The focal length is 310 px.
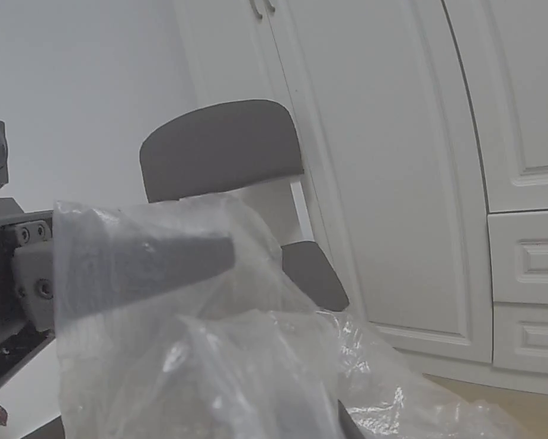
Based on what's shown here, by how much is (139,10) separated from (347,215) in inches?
38.65

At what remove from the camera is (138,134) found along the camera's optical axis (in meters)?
0.969

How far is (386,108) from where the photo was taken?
22.76 inches

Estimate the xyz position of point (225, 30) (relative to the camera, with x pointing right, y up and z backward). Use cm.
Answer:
(-14.6, 54.5, -81.6)

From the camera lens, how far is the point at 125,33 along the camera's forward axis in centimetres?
90.5

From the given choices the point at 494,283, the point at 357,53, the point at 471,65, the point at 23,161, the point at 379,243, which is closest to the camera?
the point at 471,65

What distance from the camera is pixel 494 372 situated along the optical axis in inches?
22.11

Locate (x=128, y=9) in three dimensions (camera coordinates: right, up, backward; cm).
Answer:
(-50.7, 72.1, -89.7)

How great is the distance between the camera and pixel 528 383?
1.651ft

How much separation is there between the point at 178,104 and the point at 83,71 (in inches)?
13.19

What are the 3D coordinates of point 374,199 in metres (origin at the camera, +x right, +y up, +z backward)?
(0.223, 0.046, -0.665)

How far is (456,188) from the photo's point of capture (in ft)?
1.726

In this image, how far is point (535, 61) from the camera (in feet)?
1.186

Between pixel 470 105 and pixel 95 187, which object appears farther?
pixel 95 187

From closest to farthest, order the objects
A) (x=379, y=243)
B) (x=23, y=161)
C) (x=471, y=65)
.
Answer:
(x=471, y=65), (x=379, y=243), (x=23, y=161)

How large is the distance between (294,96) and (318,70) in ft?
0.303

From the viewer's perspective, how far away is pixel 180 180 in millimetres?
719

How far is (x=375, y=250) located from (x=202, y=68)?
76.8 cm

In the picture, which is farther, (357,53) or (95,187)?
(95,187)

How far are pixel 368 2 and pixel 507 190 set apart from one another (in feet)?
1.467

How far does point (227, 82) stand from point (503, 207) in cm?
78.6

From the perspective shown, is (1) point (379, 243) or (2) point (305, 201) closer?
(1) point (379, 243)

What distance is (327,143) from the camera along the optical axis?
27.74 inches
